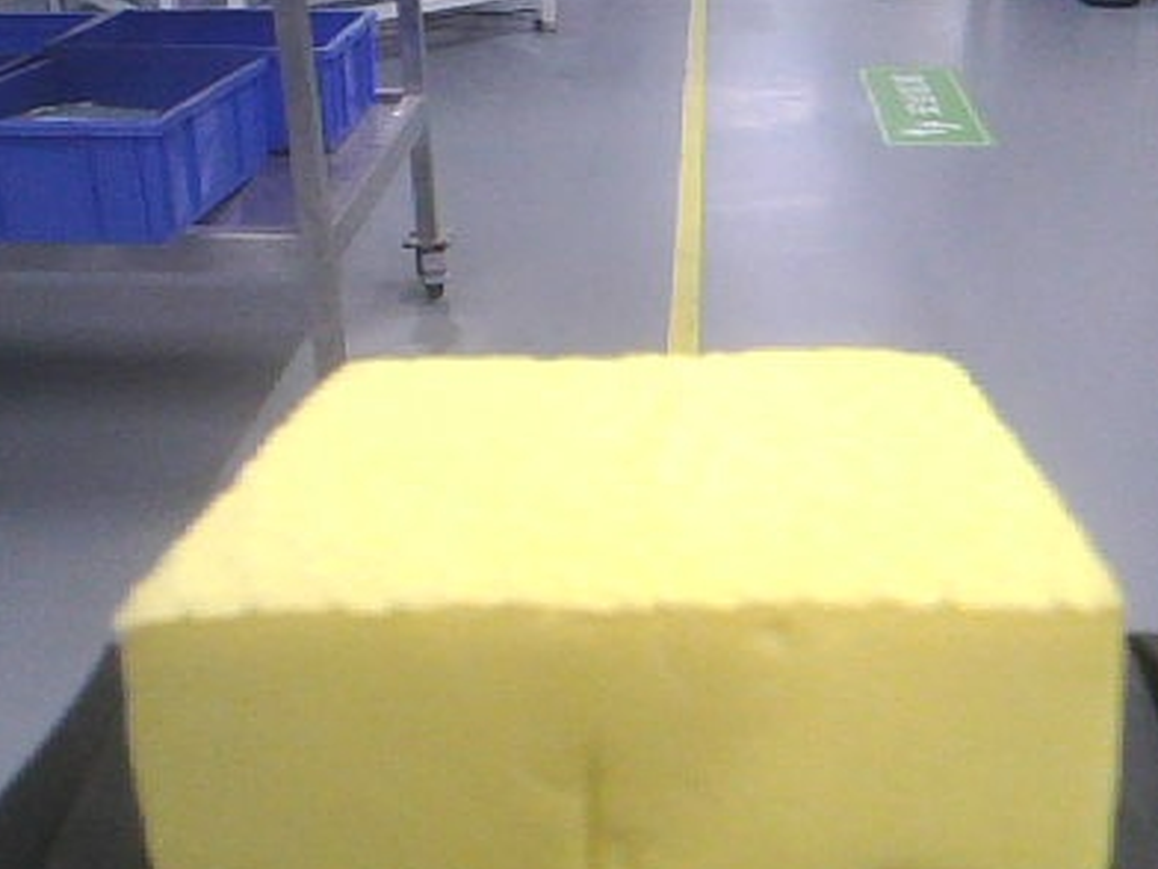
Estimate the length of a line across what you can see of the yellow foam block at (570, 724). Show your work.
Physical size ≈ 5.4 cm
Opposite edges: (128, 724), (1121, 724)
Size in pixels = 1121 − 128 = 993 px
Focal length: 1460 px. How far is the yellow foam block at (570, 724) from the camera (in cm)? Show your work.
Distance from the camera = focal length × physical size / size in pixels = 1460 × 5.4 / 993 = 7.9 cm
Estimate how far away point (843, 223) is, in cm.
301.2
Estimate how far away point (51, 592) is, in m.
1.868
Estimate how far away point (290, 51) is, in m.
1.840
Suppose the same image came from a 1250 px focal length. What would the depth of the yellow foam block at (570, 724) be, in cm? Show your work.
Distance from the camera = focal length × physical size / size in pixels = 1250 × 5.4 / 993 = 6.8 cm
